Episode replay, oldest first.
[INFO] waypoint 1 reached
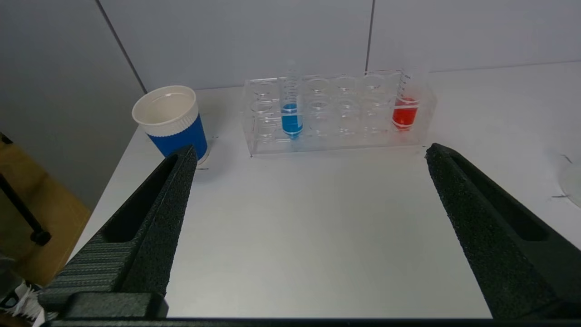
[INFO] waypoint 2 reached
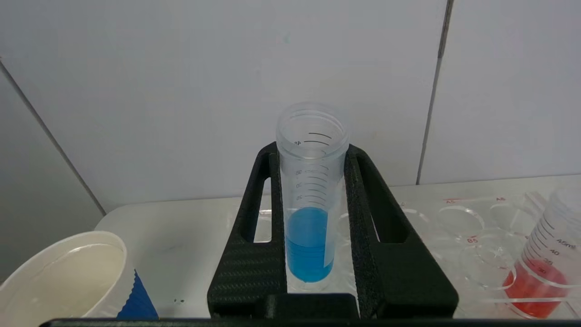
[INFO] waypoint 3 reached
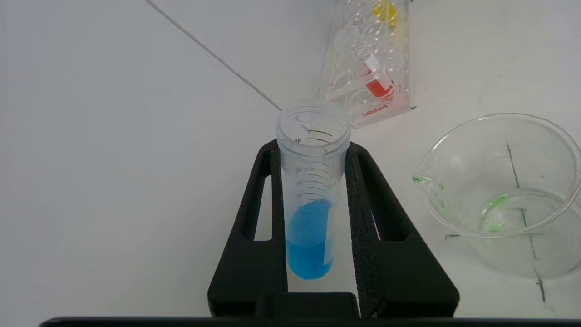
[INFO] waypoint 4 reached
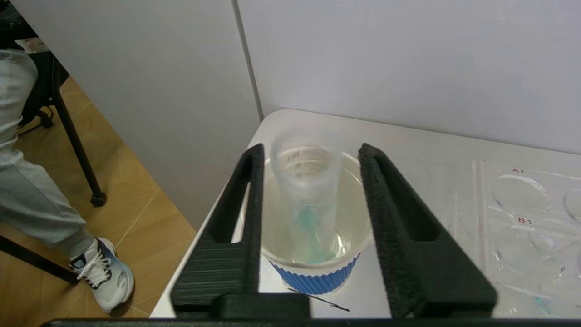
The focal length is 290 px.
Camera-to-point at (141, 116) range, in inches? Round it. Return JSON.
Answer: {"answer_in": 22}
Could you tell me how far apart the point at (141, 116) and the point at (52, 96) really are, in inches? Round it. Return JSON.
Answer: {"answer_in": 29}
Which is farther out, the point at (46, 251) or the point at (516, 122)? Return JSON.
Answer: {"answer": "point at (46, 251)"}
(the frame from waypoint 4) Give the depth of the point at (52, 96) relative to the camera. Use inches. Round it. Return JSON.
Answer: {"answer_in": 41}
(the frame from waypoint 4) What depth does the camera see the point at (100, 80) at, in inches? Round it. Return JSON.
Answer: {"answer_in": 21}
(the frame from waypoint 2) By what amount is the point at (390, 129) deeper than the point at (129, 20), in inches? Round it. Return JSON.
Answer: {"answer_in": 2}
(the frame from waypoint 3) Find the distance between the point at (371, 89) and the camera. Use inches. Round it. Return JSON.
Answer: {"answer_in": 14}
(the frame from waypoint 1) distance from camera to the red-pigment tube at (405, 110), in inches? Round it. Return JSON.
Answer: {"answer_in": 14}
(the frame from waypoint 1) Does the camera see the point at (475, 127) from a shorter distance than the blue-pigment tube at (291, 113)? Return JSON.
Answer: {"answer": false}
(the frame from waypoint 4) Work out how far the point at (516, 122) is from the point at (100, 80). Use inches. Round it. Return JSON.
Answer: {"answer_in": 24}
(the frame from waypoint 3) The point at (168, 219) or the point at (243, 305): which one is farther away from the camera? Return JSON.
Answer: {"answer": "point at (168, 219)"}
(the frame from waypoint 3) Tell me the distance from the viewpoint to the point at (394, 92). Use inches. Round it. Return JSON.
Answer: {"answer_in": 15}
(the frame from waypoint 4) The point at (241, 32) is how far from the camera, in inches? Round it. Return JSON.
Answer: {"answer_in": 12}
